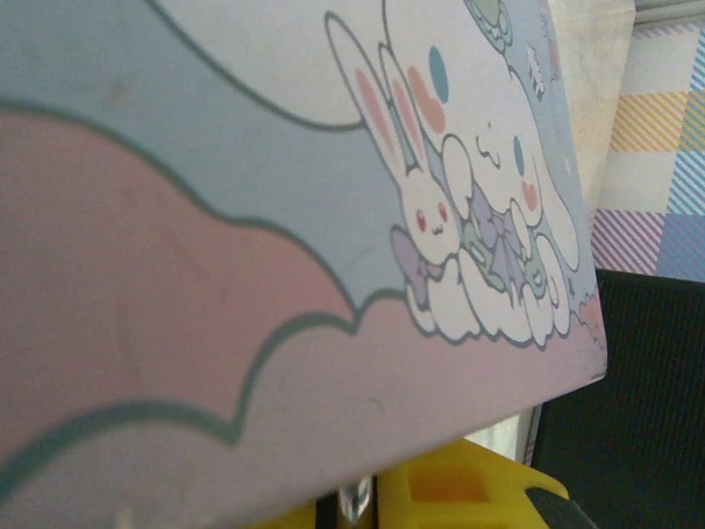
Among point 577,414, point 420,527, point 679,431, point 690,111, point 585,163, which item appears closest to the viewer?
point 420,527

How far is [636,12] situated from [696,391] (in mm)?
560

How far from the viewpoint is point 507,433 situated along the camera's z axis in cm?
44.9

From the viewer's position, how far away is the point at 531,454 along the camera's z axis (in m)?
0.503

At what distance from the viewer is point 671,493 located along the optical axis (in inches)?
16.58

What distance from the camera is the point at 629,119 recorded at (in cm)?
68.5

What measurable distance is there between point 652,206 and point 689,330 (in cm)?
28.4

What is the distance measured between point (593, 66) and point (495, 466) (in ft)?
1.848

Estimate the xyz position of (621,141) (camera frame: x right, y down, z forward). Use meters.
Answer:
(0.401, -0.184, 0.685)

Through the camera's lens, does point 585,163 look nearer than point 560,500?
No

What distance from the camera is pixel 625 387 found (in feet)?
1.488

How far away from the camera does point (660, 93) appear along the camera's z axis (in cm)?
66.7

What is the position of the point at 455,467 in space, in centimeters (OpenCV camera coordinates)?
(1.6, 3.2, 7.1)

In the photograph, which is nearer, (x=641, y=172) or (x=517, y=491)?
(x=517, y=491)

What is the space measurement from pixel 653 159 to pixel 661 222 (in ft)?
0.307

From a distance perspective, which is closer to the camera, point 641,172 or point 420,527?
point 420,527

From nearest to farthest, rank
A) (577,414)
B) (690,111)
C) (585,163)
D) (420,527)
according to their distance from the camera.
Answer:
(420,527) < (577,414) < (585,163) < (690,111)

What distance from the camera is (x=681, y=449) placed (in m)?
0.421

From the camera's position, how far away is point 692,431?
0.417 meters

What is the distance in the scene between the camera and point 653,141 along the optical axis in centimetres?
66.3

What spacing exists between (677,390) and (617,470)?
98mm

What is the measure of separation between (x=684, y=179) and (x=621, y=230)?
10.1 cm

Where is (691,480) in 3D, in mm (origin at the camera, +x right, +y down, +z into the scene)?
(306, 195, 414)
